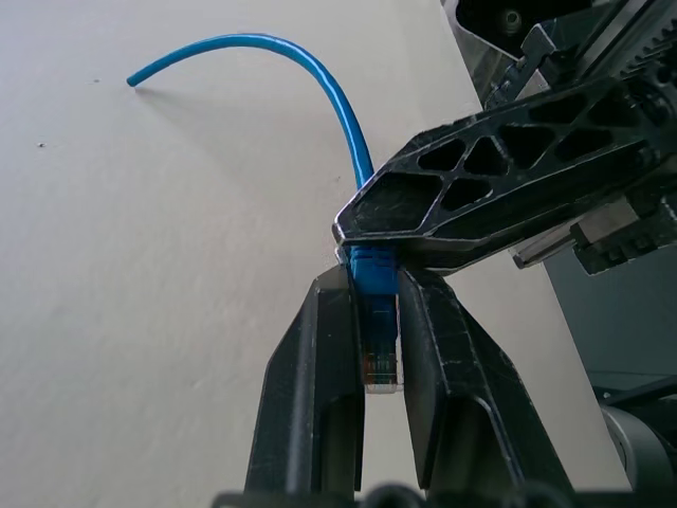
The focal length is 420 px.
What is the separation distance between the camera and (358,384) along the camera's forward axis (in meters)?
0.061

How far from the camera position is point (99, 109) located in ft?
0.688

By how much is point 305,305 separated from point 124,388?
8.8 cm

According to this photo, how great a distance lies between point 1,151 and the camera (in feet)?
0.583

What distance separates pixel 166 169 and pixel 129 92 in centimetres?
6.4

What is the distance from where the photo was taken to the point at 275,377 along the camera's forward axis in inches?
2.60

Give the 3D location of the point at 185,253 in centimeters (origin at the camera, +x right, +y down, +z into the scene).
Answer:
(-6.3, -0.1, 17.1)

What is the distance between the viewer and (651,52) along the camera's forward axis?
95 mm

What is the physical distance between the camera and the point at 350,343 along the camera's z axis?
6.7 centimetres

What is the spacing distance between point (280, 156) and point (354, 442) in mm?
184

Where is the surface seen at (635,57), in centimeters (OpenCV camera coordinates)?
(6.9, -4.6, 9.6)

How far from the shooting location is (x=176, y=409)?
0.132m

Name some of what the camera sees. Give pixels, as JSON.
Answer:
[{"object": "thin bright blue cable", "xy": [329, 94]}]

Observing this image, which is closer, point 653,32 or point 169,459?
point 653,32

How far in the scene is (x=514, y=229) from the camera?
90 millimetres

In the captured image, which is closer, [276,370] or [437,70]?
[276,370]

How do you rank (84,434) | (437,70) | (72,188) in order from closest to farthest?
(84,434) < (72,188) < (437,70)

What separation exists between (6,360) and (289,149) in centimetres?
15.6
